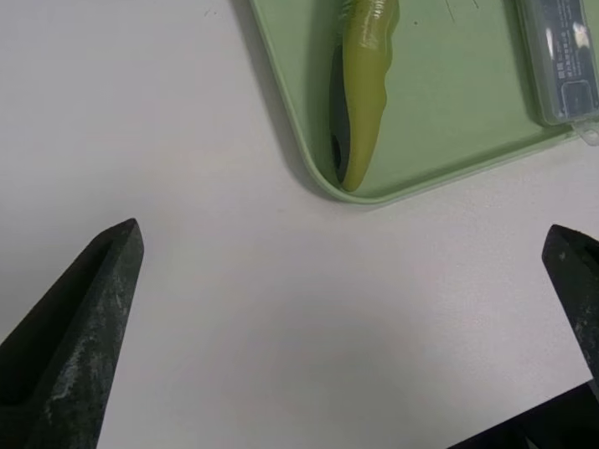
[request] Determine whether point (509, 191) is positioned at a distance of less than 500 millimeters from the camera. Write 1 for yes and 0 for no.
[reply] 1
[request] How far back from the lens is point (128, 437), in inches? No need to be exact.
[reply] Its depth is about 10 inches.
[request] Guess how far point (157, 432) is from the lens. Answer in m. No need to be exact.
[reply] Depth: 0.26 meters.
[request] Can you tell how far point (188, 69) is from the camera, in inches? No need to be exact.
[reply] Depth: 11 inches.
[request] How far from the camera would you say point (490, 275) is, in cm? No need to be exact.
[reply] Point (490, 275) sits about 31 centimeters away.
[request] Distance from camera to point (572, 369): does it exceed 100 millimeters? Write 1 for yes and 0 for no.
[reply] 1
